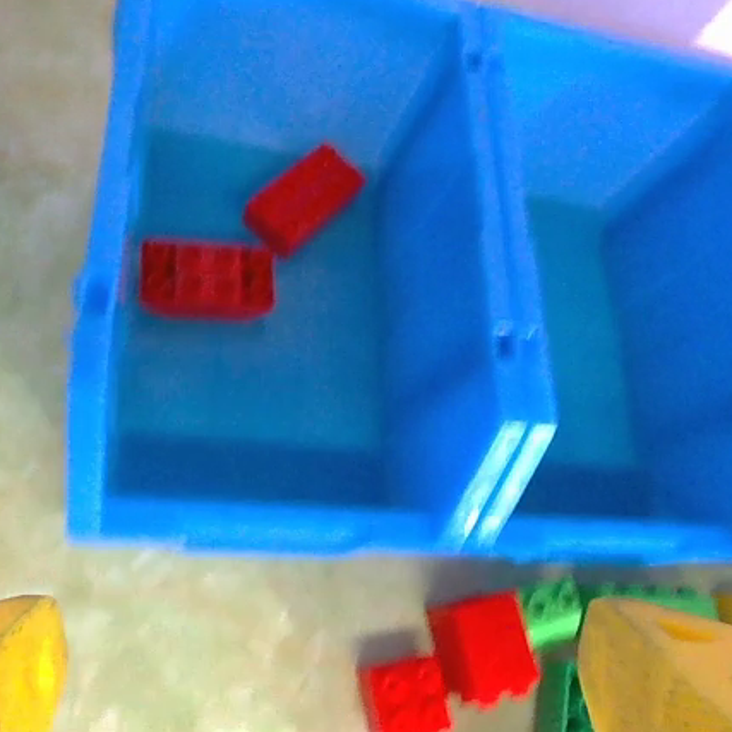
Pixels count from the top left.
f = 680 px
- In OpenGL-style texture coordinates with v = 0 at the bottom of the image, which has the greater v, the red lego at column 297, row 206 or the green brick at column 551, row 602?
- the red lego
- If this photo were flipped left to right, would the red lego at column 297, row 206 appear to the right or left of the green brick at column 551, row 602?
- right
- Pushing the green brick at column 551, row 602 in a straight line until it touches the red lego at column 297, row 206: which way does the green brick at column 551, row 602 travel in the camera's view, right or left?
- left
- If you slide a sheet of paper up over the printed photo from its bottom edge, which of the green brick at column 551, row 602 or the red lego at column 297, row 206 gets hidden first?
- the green brick
